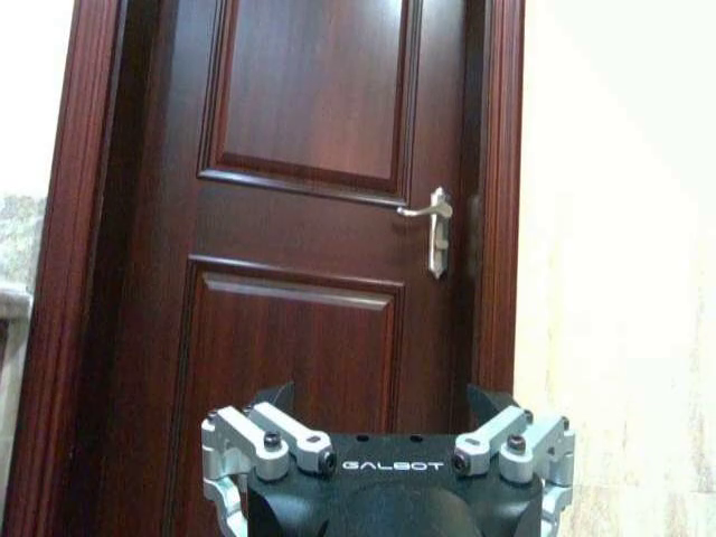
Would you say point x=549, y=225 lies more than 380 millimetres from where the camera is? (yes/no)
yes
Next, the distance between point x=545, y=153 and point x=109, y=477. Measure in millimetres. Digits only.
972
Which is nearer in depth, point x=13, y=426 or point x=545, y=153?
point x=13, y=426
What's the distance from my viewpoint to point x=59, y=405 (millimetres)? Digits only.
584
Along the viewing direction, how far away is point x=405, y=44 (millimetres)? Digits only.
834
